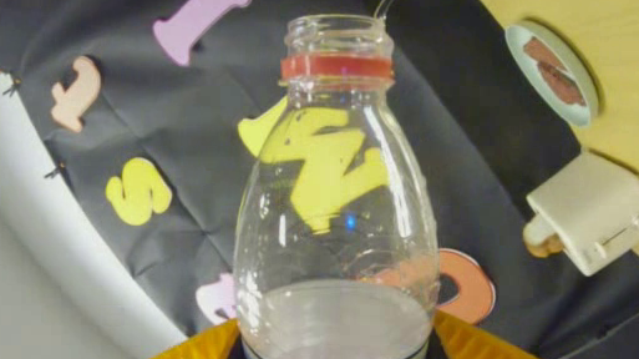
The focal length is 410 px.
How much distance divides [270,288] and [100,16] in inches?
48.43

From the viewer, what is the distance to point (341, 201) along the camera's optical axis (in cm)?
9.8

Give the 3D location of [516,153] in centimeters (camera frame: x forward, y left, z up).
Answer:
(76.5, -40.1, 5.5)

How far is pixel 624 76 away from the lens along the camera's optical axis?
0.351m

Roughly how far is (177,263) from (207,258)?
0.139 meters

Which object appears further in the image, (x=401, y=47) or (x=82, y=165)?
(x=82, y=165)

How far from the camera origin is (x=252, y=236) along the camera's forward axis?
10.4 cm

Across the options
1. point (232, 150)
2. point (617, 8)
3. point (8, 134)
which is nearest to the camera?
point (617, 8)

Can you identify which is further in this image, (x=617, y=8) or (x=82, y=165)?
(x=82, y=165)

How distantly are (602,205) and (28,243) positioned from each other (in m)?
1.920

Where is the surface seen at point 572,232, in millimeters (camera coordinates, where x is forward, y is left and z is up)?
(491, -352, -92)

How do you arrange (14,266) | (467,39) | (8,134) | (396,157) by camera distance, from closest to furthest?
1. (396,157)
2. (467,39)
3. (14,266)
4. (8,134)

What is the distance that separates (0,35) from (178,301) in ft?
3.947

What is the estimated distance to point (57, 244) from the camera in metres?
1.478

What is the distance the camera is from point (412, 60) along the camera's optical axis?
2.538ft

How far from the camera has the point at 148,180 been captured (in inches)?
45.52

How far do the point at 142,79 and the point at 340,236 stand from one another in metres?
1.103

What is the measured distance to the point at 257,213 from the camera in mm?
104

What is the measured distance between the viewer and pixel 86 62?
1070mm

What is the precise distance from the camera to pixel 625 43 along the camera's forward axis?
0.973 ft

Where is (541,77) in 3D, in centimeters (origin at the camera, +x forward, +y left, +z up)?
(54.6, -34.2, 17.5)

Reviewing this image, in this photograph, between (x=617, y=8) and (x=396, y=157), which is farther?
(x=617, y=8)

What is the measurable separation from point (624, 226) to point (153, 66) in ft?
3.660
